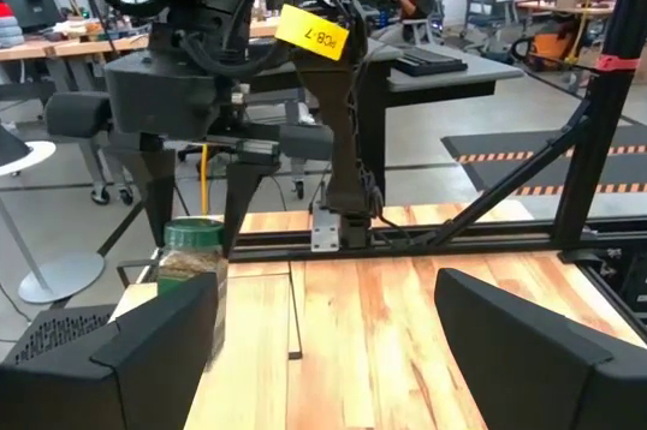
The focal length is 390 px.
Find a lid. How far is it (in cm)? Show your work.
Pixel: (190, 232)
Edge pixels: (165, 233), (221, 231)
Apparent size = √((221 − 165)² + (233 − 231)²) = 56 px
Physical size ≈ 3.9 cm
Depth = focal length × physical size / apparent size = 390 × 3.9 / 56 = 27.2 cm
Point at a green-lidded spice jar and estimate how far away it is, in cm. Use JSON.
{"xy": [193, 257], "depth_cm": 27.0}
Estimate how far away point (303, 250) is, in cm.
74.1
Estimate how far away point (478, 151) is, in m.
2.78
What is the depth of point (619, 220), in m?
0.72
